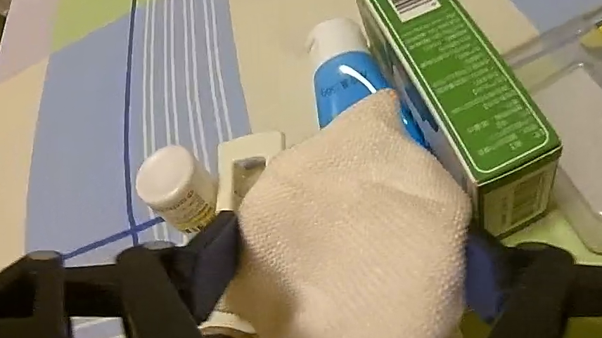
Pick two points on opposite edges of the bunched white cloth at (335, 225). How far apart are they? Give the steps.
Actual size ~ 6.2 cm
Edge pixels: (239, 219), (465, 235)
Apparent size = sqrt((465 - 239)**2 + (235 - 219)**2) = 227 px
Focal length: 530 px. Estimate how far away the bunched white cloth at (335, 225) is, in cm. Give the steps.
Distance from the camera = focal length * actual size / apparent size = 530 * 6.2 / 227 = 14.5 cm
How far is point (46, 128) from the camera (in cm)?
29.8
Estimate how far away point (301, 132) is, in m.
0.245
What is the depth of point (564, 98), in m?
0.217
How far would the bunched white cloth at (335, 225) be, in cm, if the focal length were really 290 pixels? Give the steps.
Distance from the camera = focal length * actual size / apparent size = 290 * 6.2 / 227 = 7.9 cm
